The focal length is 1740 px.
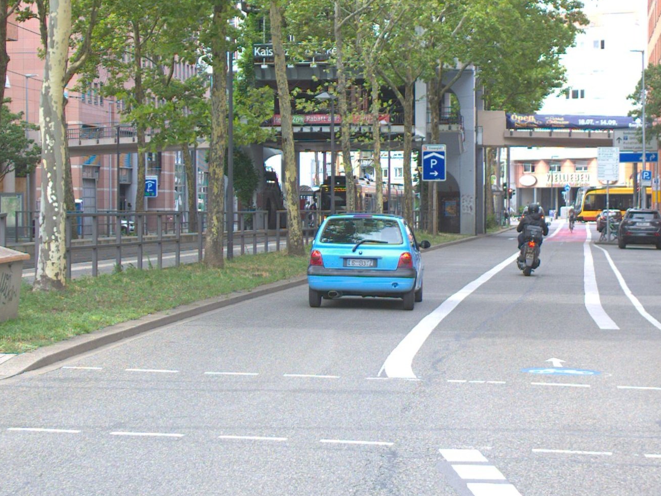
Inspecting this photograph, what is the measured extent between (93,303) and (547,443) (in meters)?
11.7

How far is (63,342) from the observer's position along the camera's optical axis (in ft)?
56.2

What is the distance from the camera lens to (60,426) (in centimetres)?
1192

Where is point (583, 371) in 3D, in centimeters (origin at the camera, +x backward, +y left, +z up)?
(-1653, -239, -116)

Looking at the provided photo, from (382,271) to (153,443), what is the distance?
44.7 feet

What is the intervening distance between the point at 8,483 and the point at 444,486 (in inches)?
94.7

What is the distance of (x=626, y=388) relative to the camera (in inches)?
591

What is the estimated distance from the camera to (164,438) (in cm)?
1140

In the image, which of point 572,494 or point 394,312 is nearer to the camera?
point 572,494

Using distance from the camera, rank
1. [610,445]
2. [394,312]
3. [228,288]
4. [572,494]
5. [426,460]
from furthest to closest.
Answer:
[228,288] > [394,312] > [610,445] > [426,460] > [572,494]

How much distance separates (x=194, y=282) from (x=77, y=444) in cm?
1692

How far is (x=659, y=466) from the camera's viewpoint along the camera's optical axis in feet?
35.2

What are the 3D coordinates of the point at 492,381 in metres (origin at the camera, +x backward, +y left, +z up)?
(-15.32, -1.41, -1.17)

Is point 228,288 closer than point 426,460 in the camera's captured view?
No

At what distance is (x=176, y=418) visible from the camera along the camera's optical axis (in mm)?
12456

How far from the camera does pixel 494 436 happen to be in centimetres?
1172

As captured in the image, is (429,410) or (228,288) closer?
(429,410)

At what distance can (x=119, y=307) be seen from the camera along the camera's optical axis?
21737mm

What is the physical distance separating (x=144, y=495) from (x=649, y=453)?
373 centimetres

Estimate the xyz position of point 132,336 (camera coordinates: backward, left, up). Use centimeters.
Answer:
(-1886, 215, -95)

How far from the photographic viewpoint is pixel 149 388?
560 inches

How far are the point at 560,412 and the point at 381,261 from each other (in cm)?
1149

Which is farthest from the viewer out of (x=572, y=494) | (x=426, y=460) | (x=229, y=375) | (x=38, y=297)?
(x=38, y=297)
